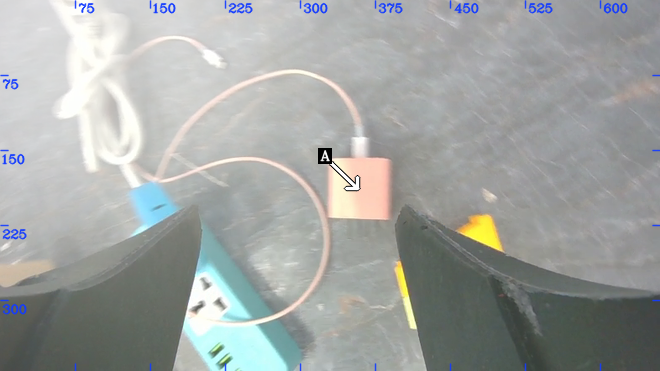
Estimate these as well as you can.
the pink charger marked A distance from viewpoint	24.9 cm
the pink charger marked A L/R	Right
